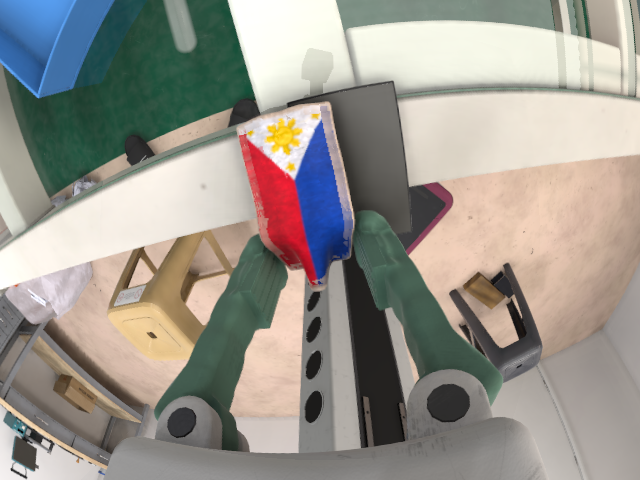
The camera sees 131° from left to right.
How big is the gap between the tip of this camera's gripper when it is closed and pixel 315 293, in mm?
473

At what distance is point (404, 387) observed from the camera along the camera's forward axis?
0.451m

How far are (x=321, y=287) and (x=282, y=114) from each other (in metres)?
0.072

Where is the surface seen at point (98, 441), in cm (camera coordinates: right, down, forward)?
(-243.4, 221.4, 180.6)

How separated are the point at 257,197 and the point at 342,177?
36 mm

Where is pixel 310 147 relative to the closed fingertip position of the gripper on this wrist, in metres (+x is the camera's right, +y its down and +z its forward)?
(-0.003, -0.041, -0.029)

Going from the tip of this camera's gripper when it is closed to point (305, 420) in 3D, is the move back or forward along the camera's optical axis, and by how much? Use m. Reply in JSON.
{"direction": "forward", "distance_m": 0.246}

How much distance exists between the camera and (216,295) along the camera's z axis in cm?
126.5

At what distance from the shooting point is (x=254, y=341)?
146.8cm

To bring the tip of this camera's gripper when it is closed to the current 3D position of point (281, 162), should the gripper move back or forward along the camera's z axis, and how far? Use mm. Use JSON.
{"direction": "back", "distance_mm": 28}

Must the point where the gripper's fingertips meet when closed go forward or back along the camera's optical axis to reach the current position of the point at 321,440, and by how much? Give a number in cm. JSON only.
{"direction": "forward", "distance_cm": 18.7}

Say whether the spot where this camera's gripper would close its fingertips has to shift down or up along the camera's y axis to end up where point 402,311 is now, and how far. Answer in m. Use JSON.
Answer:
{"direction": "down", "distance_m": 0.017}

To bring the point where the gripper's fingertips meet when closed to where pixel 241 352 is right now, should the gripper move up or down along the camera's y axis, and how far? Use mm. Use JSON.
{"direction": "down", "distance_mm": 36}

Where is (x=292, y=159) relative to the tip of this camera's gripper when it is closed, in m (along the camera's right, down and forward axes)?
(-0.010, -0.036, -0.029)

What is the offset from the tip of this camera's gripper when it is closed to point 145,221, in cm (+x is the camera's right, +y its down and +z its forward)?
(-10.5, -1.6, 1.1)

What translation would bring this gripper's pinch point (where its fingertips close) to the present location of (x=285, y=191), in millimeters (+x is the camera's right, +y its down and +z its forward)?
(-13, -24, -27)

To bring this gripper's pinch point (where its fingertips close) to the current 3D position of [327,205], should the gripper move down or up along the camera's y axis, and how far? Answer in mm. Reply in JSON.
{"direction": "up", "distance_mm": 18}

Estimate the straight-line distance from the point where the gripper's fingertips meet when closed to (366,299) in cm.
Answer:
49.5

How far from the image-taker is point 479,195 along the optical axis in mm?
983
